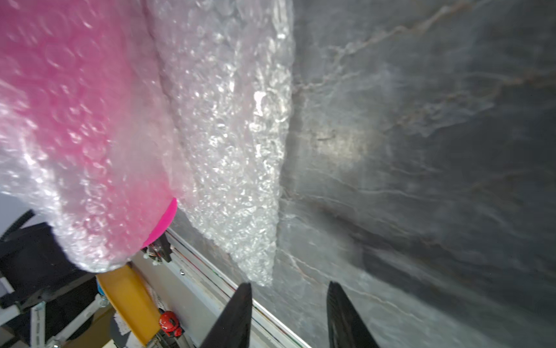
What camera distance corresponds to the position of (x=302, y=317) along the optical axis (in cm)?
15.8

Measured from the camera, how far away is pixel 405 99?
61 mm

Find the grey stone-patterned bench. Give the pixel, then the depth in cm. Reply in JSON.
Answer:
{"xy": [445, 152], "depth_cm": 6.0}

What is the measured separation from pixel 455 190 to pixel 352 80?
0.144ft

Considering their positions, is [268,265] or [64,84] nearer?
[64,84]

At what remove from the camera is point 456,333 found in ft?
0.273

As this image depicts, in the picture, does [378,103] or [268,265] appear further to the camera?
[268,265]

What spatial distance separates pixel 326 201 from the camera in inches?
3.76

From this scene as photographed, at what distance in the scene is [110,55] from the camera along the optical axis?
0.090m

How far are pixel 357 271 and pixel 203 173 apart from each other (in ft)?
0.325

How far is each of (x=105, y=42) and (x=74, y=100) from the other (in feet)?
0.080

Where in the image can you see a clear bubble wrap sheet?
(230, 119)

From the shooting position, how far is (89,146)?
0.098 metres

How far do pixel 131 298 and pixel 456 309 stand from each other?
2.642 ft

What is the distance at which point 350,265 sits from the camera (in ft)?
0.339

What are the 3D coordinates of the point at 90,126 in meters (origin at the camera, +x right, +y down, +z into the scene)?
(-0.079, -0.019, 0.096)

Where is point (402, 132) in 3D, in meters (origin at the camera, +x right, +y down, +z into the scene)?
(0.038, -0.012, 0.065)

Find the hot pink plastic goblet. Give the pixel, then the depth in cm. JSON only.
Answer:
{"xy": [76, 112], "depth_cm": 9.0}

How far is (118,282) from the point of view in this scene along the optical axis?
25.24 inches

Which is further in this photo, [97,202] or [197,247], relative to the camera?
[197,247]
